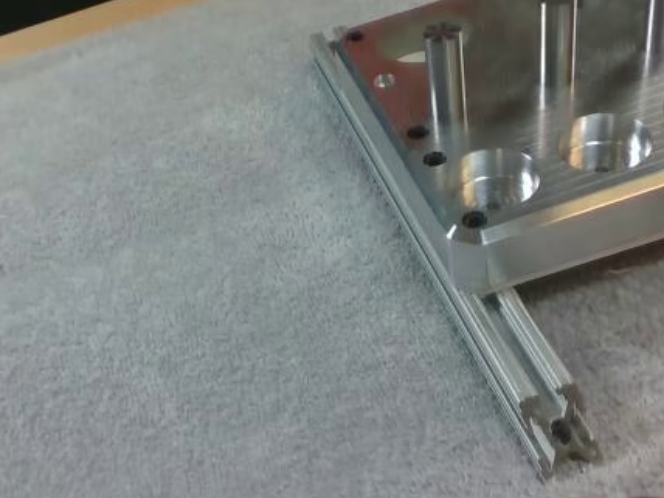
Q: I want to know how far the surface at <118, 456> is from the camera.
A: Depth: 40.6 cm.
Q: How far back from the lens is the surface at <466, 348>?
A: The depth is 42.0 cm.
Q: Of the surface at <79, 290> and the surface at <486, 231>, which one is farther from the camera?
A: The surface at <79, 290>.
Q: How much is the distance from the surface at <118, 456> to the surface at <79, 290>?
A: It's about 11.2 cm.
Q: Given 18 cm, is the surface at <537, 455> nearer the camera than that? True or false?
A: False
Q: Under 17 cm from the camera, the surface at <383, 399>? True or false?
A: False
